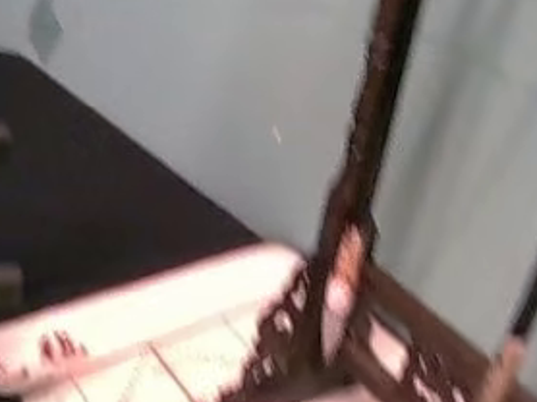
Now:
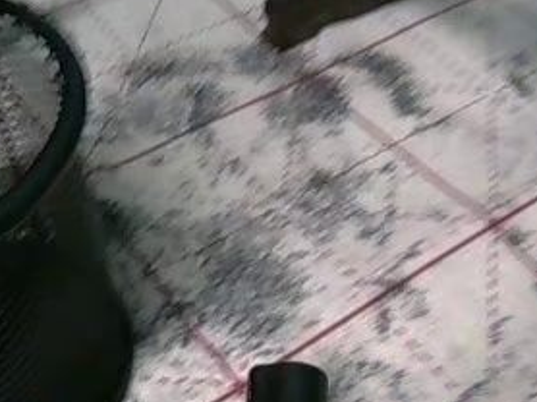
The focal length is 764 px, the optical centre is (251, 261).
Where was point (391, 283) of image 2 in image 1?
out of view
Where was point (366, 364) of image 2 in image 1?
out of view
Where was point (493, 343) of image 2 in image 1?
out of view
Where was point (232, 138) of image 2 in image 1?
out of view
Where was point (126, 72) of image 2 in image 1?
out of view
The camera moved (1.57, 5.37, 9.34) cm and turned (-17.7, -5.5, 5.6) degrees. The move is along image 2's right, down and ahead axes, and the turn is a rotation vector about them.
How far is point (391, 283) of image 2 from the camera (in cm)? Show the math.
Same point in image 1: out of view, so can't triangulate
Depth: about 23.9 cm
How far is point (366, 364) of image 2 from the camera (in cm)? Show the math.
Same point in image 1: out of view, so can't triangulate
Depth: about 22.2 cm
